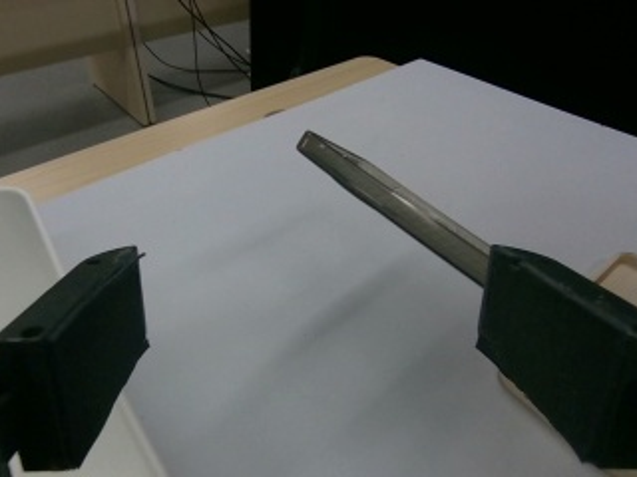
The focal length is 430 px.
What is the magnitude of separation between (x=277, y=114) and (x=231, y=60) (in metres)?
1.836

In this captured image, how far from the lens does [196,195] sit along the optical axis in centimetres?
37.4

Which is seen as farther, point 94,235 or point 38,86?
point 38,86

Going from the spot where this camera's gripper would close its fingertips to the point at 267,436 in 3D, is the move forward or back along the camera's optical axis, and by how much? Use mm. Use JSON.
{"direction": "forward", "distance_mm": 116}

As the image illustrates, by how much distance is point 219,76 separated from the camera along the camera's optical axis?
2.056 meters

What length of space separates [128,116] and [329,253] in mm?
1755

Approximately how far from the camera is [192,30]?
161.1 cm

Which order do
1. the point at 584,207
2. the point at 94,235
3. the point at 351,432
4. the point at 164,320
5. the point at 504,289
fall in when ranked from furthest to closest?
the point at 584,207 > the point at 94,235 > the point at 164,320 > the point at 351,432 > the point at 504,289

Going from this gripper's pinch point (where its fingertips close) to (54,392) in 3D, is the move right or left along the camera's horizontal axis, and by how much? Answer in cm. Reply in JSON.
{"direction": "left", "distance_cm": 3.9}

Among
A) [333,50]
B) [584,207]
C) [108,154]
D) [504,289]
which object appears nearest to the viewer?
[504,289]

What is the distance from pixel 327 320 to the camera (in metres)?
0.290

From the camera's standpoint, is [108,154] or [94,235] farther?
[108,154]

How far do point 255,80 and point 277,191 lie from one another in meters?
1.334

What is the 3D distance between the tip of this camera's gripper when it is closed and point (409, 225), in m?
0.079

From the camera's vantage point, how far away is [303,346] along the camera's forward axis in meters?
0.273

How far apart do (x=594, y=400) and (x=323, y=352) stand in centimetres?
20.9

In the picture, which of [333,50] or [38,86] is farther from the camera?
[38,86]

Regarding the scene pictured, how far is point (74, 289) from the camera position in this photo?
7.3cm

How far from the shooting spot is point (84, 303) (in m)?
0.069

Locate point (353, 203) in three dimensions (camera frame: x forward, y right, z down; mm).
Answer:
(384, 30, -31)

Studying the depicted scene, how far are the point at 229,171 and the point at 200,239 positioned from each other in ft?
0.310

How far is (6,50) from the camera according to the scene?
126.3 cm

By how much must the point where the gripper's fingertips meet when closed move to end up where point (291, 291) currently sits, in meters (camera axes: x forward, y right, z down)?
(0.192, -0.018, 0.030)

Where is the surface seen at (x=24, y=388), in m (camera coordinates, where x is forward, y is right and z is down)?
(0.061, -0.044, 0.023)

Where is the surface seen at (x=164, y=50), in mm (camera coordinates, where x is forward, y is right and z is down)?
(2142, -790, -964)

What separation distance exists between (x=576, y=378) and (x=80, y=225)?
0.352 meters

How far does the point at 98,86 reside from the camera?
6.287ft
